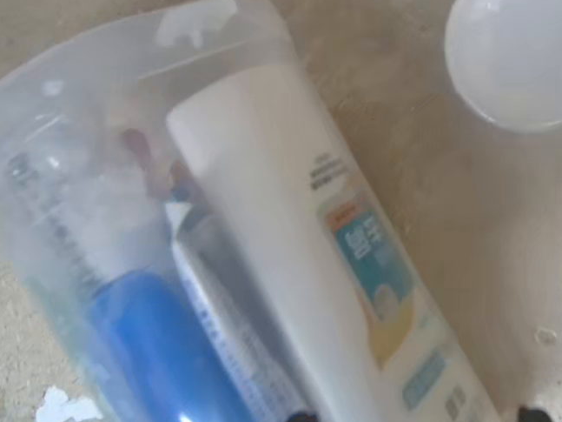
Depth estimate for the spot at (472, 294), please. (Unit: cm) Spell it out. Seventeen centimetres
Is the spot at (172, 266) less than 19 centimetres from the camera? (yes/no) Yes
Could you estimate how far the spot at (226, 396) is from the camera in cm? Spell it out. Thirteen centimetres
Please estimate how far the spot at (7, 281) lies from the spot at (172, 266). (Unit: cm) Spell it out. Thirteen centimetres
what is distance of the spot at (110, 275) to the camera
(Unit: cm) Spell it out. Thirteen centimetres
closest to cam between the spot at (7, 281) and the spot at (105, 241)? The spot at (105, 241)
So how far away from us is the spot at (131, 328) in this picture in cm? Spell it out. Thirteen centimetres
